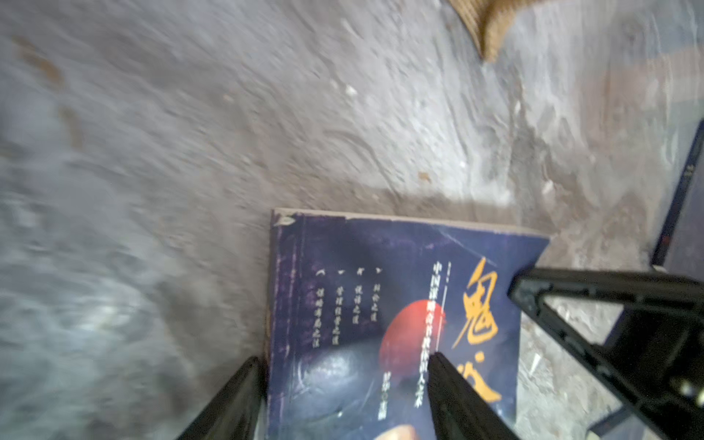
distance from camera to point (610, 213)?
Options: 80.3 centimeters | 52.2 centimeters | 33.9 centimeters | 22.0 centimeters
22.0 centimeters
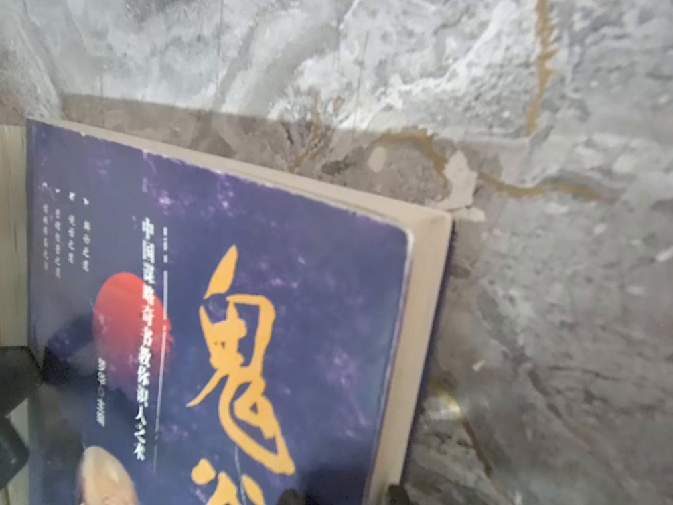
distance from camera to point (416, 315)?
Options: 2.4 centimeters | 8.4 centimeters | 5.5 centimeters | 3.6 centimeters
8.4 centimeters
